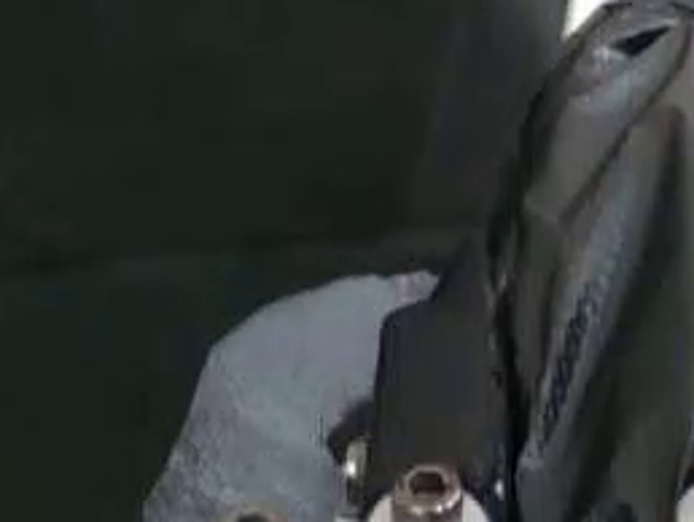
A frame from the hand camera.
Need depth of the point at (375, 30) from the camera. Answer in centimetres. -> Roughly 35.1 cm from the viewpoint.
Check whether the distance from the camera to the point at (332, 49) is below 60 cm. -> yep
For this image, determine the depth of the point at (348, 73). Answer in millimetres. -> The point at (348, 73) sits about 351 mm away.
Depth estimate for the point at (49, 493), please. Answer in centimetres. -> It's 33.5 cm away.
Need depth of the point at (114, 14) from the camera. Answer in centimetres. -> Roughly 29.2 cm.
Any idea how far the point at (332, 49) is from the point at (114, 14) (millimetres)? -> ~86 mm
